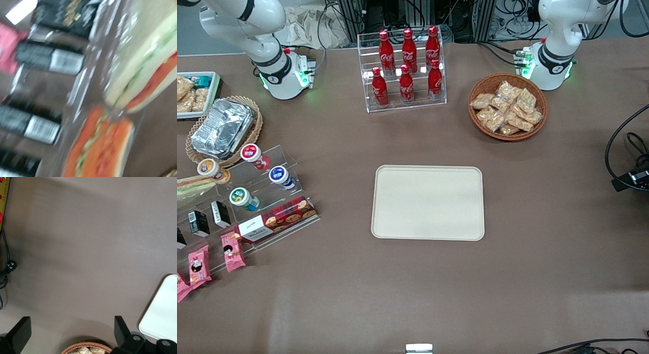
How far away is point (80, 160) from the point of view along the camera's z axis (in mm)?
274

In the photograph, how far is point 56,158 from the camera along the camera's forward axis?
492 millimetres

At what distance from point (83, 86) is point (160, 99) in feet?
0.430

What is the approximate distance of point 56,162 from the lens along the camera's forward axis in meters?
0.493

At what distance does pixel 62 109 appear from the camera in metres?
0.491

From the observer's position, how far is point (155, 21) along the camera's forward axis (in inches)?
9.59

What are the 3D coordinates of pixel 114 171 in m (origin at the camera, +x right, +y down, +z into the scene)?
(0.023, 0.073, 0.266)

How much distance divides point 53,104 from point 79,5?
0.191m

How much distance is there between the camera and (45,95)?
487 millimetres

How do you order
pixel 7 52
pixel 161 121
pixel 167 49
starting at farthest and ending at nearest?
pixel 161 121
pixel 7 52
pixel 167 49

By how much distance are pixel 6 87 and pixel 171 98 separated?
0.264m

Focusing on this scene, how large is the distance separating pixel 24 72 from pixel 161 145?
10.07 inches

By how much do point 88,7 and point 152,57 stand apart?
0.123 m

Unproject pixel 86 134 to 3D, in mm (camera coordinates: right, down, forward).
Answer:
(-1, 45, 302)

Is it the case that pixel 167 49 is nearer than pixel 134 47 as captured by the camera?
Yes

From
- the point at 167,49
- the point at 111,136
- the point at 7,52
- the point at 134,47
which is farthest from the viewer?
the point at 7,52

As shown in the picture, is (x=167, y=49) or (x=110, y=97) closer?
(x=167, y=49)

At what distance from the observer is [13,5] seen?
45.7cm

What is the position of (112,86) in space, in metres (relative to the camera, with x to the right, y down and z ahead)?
(0.025, -0.002, 0.302)

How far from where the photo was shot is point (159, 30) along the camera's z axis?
23.7 cm

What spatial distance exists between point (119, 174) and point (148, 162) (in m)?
0.268

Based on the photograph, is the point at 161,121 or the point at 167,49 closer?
the point at 167,49

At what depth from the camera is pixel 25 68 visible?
0.478 metres
